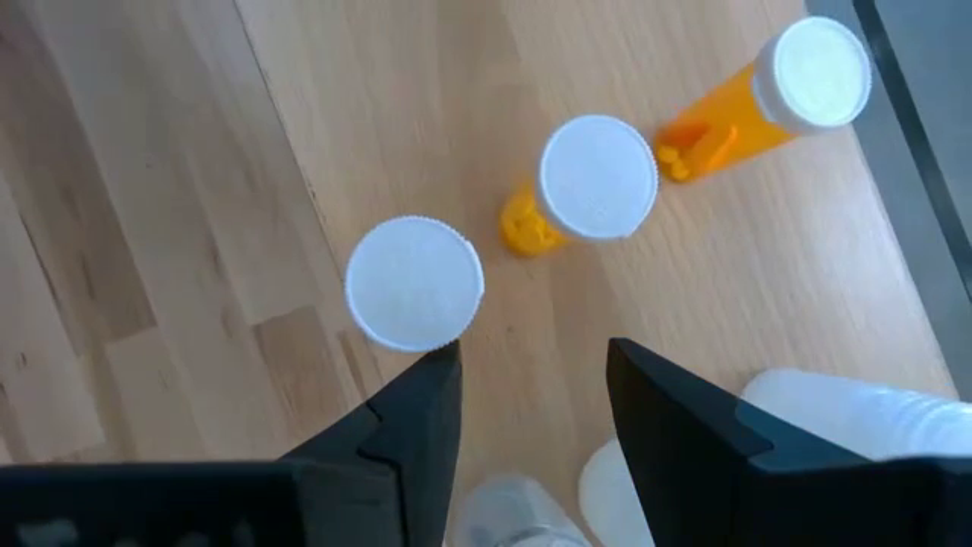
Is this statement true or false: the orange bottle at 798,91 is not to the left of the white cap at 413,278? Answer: True.
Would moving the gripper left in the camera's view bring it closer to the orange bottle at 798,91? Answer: No.
